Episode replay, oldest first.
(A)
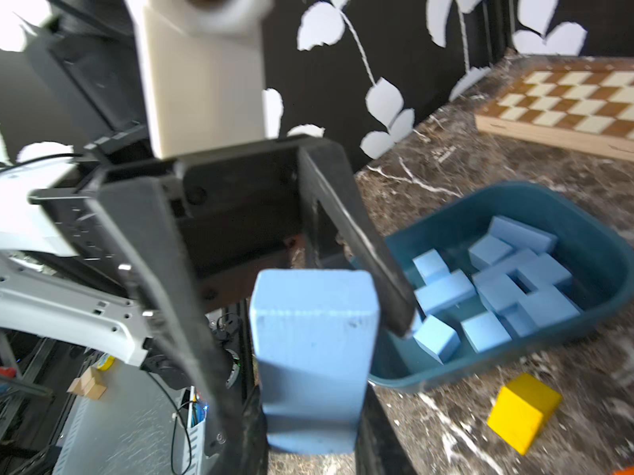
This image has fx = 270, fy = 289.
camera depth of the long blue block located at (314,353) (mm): 65
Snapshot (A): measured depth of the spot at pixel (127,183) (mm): 88
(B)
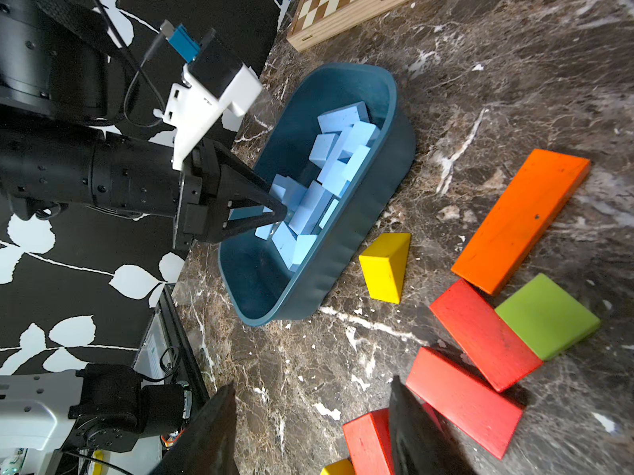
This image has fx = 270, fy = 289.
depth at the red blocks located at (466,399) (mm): 163
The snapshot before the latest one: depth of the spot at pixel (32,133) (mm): 452
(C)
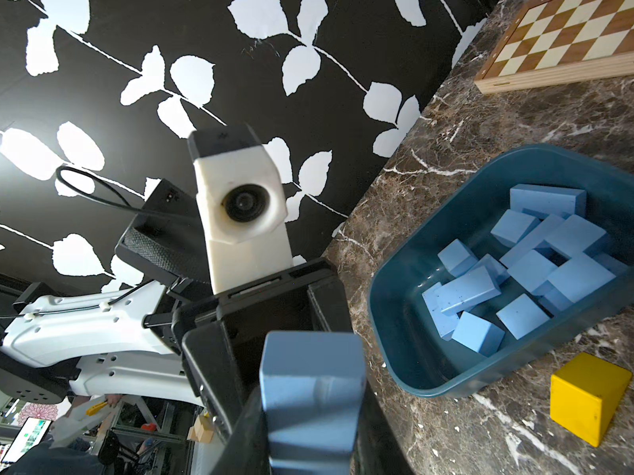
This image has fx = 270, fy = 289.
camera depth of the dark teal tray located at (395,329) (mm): 343
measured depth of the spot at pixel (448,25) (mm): 569
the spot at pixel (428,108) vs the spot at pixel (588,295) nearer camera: spot at pixel (588,295)
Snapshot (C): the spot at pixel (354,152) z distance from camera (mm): 631
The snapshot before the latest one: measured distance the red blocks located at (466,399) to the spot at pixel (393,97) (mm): 195
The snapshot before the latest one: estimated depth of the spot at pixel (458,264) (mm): 189
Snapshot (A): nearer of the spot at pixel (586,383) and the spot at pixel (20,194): spot at pixel (20,194)
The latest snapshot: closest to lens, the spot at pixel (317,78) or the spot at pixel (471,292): spot at pixel (471,292)
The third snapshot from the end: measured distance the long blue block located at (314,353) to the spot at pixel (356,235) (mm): 42
